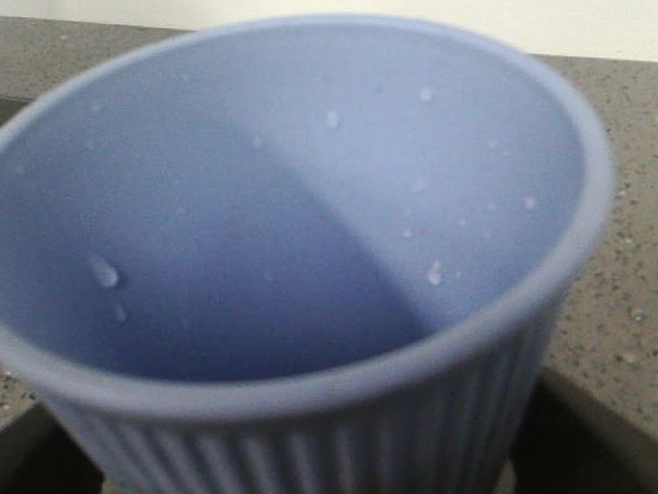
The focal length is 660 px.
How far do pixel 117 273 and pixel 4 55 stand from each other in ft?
1.127

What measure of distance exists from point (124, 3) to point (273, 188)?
33.0 cm

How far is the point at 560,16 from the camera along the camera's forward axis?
0.313 metres

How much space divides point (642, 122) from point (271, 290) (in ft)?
0.684

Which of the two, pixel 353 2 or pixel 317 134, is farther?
pixel 353 2

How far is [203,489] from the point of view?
6.7 cm

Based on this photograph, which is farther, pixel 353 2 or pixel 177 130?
pixel 353 2

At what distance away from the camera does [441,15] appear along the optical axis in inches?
13.18

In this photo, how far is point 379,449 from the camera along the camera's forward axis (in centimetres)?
6.4

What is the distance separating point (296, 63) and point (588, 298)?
0.437 feet

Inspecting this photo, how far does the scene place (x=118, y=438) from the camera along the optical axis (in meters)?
0.063

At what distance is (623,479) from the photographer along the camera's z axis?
0.084 metres

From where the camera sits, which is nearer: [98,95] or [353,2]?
[98,95]

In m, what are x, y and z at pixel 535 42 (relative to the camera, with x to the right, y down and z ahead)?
(0.100, -0.100, 0.323)

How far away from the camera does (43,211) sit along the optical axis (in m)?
0.094

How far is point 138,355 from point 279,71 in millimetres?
55

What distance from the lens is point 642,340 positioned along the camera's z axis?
19.1cm

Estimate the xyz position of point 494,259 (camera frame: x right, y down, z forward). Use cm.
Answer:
(2.6, 0.2, 10.4)

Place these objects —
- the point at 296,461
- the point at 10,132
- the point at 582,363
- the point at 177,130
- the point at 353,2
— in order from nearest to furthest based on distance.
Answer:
1. the point at 296,461
2. the point at 10,132
3. the point at 177,130
4. the point at 582,363
5. the point at 353,2

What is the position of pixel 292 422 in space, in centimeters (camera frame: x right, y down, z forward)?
(-0.3, 1.5, 5.6)

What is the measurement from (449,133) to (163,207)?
0.050m

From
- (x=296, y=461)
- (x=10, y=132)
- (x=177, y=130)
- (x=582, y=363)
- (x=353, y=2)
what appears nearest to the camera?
(x=296, y=461)

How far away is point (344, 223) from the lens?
0.124 m
